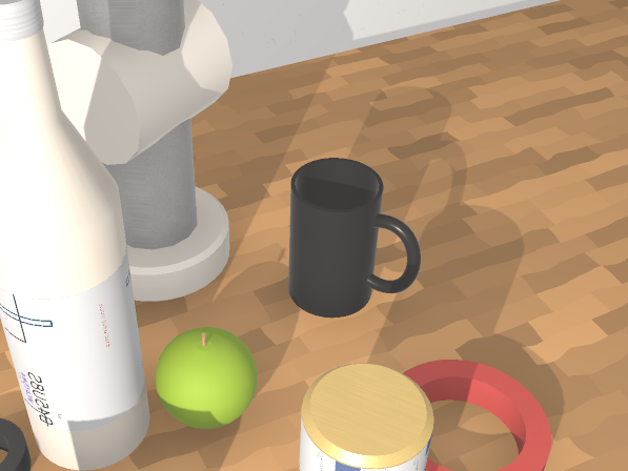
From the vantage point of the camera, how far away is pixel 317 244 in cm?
60.2

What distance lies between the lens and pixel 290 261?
63.9 centimetres

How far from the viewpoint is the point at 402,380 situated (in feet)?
1.445

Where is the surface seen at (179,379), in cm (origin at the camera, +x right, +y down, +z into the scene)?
(-8.3, 8.9, 52.5)

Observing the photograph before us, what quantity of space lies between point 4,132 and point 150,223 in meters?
0.234

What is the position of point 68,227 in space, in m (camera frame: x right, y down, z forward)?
(-0.121, -0.004, 0.416)

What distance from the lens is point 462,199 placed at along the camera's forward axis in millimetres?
765

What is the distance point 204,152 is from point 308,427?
438 millimetres

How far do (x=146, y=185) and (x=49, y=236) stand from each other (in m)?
0.196

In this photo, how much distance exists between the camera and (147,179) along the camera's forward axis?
0.602 m

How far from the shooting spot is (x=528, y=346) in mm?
630

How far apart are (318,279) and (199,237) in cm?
10.3

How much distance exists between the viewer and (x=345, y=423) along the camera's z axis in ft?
1.370

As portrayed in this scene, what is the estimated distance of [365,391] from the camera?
1.422 ft

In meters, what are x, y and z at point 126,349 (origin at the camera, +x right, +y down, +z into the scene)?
(-0.109, 0.067, 0.493)

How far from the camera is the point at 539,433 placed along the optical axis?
540 millimetres
